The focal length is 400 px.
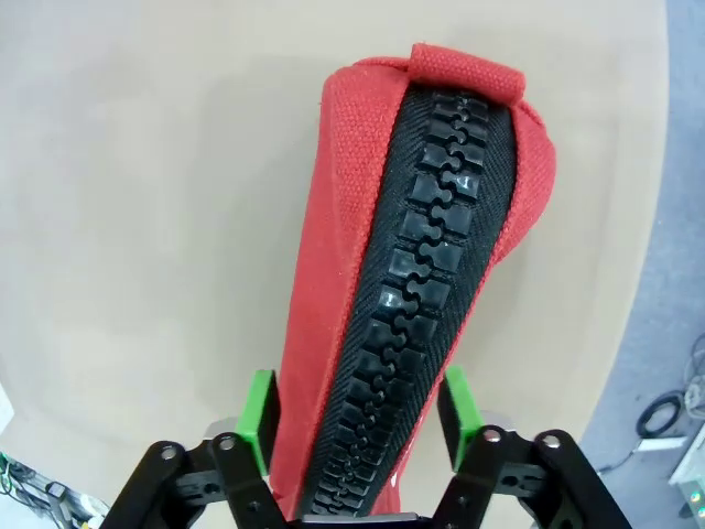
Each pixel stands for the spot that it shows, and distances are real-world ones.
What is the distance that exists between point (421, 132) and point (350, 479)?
0.307 feet

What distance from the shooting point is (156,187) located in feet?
0.599

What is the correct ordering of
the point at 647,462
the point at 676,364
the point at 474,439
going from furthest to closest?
the point at 647,462
the point at 676,364
the point at 474,439

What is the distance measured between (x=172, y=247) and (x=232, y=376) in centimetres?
8.4

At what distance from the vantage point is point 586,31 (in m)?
0.132

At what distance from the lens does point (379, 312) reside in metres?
0.084

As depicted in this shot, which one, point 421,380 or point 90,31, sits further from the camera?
point 90,31

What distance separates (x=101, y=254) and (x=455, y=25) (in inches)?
8.59

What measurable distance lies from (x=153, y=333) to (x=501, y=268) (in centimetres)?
19.8

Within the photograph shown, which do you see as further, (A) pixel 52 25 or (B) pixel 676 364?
(B) pixel 676 364

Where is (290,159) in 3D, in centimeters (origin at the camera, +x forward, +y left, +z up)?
(17.1, 2.8, 5.0)

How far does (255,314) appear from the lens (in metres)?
0.206

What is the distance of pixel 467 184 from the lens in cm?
7.9

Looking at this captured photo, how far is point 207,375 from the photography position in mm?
228

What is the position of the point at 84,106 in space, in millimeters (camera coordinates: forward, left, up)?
(167, 144, 89)

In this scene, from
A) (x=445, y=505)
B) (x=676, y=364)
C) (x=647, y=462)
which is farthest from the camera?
(x=647, y=462)

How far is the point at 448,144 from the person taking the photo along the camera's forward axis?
81 mm

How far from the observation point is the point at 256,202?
0.181 metres

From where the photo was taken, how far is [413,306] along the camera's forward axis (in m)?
0.082

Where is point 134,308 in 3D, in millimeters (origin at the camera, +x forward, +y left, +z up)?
(214, 130, -21)

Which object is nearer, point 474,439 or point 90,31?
point 474,439

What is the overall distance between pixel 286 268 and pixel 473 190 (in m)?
0.128

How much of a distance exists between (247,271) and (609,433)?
1727 mm
